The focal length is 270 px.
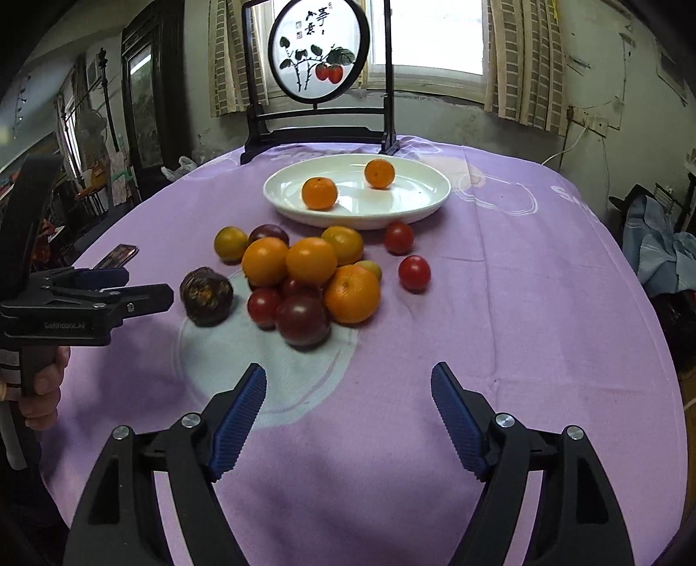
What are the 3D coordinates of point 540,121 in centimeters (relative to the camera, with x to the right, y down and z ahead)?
(68.9, -63.2, 62.4)

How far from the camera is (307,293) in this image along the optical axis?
0.188 m

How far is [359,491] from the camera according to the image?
118mm

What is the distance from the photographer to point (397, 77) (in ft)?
2.788

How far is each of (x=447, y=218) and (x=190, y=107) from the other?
5.783ft

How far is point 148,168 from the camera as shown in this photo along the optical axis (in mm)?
1275

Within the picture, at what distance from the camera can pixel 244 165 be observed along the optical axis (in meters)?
0.527

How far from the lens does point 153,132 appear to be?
108.5 centimetres

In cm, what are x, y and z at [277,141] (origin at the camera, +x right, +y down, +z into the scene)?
(-18.1, -39.2, 58.0)

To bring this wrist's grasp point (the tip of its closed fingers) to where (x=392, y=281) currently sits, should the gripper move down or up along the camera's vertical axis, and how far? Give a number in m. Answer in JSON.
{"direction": "up", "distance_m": 0.051}

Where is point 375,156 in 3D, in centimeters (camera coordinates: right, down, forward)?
(4.6, -25.0, 42.9)

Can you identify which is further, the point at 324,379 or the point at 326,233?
the point at 326,233

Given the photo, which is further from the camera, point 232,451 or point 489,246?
point 489,246

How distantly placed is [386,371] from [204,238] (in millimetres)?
286

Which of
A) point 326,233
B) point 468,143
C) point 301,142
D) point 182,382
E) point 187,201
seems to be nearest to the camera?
point 182,382

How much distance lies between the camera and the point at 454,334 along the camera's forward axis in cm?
19.4

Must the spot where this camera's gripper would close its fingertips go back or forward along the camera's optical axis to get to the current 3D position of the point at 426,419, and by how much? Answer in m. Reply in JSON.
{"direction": "forward", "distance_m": 0.019}

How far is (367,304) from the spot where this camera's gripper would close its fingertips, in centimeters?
7.0

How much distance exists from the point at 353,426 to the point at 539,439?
0.109 m

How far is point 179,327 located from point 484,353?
258 millimetres

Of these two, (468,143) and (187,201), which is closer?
(187,201)

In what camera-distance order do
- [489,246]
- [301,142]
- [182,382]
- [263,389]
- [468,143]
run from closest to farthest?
1. [263,389]
2. [182,382]
3. [489,246]
4. [301,142]
5. [468,143]

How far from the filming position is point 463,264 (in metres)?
0.253

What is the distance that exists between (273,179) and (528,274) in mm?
357

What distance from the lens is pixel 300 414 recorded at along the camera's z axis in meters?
0.155

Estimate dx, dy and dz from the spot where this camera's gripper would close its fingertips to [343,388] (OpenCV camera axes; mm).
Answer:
(-5, 23, 38)

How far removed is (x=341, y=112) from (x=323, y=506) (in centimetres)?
63.4
